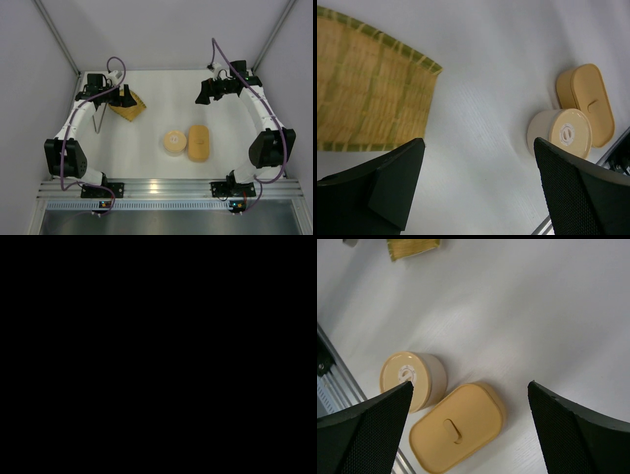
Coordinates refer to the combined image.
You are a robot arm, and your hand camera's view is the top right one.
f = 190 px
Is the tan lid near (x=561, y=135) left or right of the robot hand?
Right
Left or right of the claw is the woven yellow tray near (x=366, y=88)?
Left
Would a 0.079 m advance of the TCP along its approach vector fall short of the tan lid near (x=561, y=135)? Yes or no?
Yes
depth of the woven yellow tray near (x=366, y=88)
About 0.266 m
